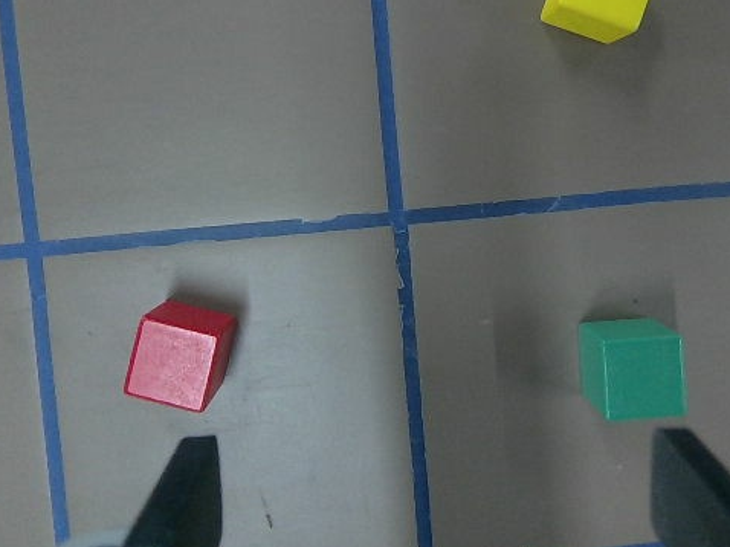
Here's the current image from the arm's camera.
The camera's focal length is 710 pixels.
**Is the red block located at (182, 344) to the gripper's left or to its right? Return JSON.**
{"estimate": "left"}

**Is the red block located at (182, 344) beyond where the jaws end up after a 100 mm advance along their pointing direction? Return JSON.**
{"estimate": true}

